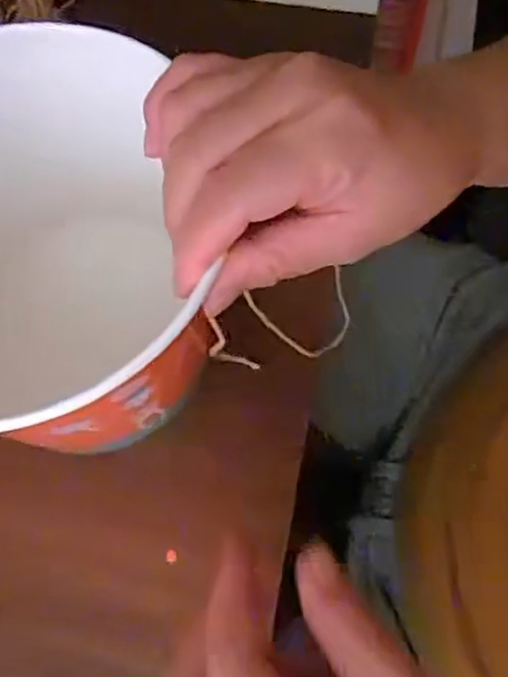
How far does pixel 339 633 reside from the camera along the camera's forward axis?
0.213 m

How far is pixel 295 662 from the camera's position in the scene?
8.22 inches

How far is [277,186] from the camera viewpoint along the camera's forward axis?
0.192m

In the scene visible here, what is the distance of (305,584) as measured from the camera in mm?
225

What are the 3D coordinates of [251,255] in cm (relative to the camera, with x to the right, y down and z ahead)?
(-0.1, -2.8, 21.4)

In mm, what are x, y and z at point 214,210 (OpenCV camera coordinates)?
(-12, -40, 199)

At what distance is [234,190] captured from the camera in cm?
19.4

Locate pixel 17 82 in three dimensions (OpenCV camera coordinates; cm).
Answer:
(-10.0, -10.9, 26.3)

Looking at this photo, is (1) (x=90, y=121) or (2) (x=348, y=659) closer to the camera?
(2) (x=348, y=659)

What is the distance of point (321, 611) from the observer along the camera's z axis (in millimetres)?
218

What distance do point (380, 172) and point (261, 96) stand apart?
0.146 feet

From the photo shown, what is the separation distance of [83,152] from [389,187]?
0.524ft

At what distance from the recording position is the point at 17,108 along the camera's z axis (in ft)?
0.895

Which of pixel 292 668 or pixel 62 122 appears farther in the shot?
pixel 62 122

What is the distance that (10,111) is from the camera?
0.894 feet

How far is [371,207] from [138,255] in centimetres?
17.3

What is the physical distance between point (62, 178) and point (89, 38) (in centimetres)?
7.4

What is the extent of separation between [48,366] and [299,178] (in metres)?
0.204

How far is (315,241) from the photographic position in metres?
0.216
